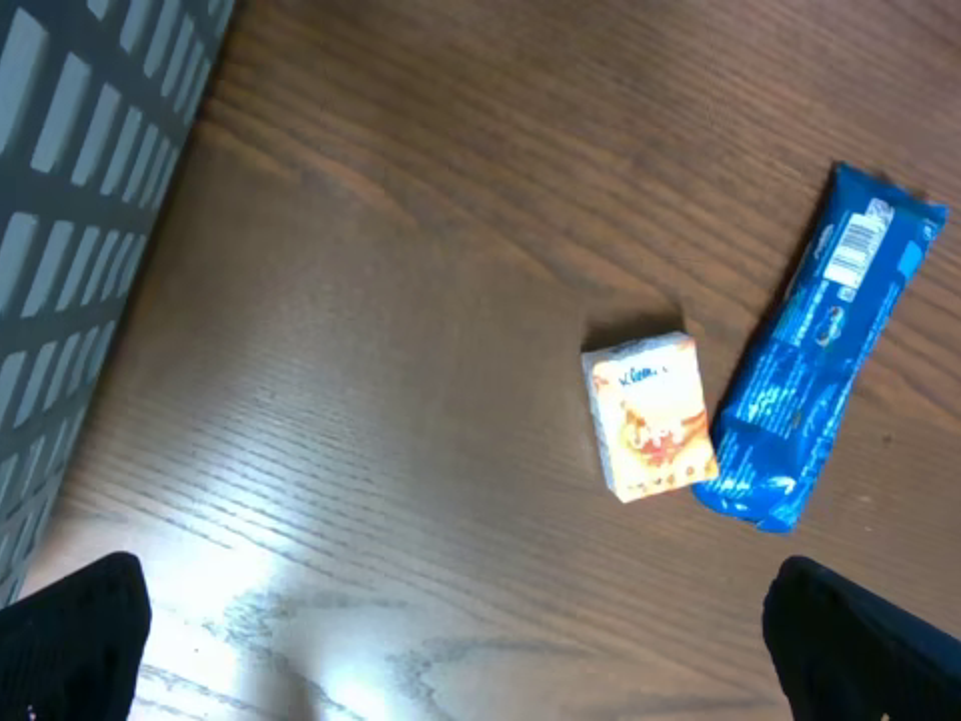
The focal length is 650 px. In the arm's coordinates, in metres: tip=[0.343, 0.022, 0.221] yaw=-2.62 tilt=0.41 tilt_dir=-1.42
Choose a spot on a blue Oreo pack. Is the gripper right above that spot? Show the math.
Blue Oreo pack: at (877, 231)
Where the gripper would land: (376, 395)
Offset right in the image ≈ 0.245 m
Offset up in the image ≈ 0.084 m
Image right, in the arm's axes = (cos(yaw), sin(yaw)) = (cos(-2.62), sin(-2.62)) = (-0.867, -0.498)
Image up, in the arm's axes = (-sin(yaw), cos(yaw)) = (0.498, -0.867)
Move = offset right × image right + offset up × image up = 0.245 × (-0.867, -0.498) + 0.084 × (0.498, -0.867) = (-0.171, -0.195) m
Goal = tip + move = (0.343, 0.022) + (-0.171, -0.195) = (0.172, -0.173) m
Length of the move = √((-0.171)² + (-0.195)²) = 0.259 m
Lined up (within 0.02 m)? 0.259 ≥ 0.02, so no
